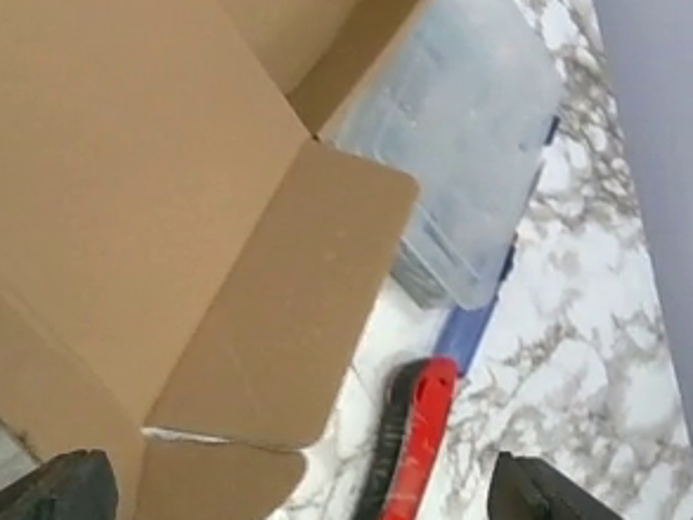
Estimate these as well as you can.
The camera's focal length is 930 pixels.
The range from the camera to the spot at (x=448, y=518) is 21.8 inches.
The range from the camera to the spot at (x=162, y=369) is 12.5 inches.
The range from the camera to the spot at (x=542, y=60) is 25.6 inches.
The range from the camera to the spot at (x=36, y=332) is 10.9 inches.
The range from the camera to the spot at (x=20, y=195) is 11.4 inches.
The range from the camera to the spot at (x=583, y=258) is 28.6 inches.
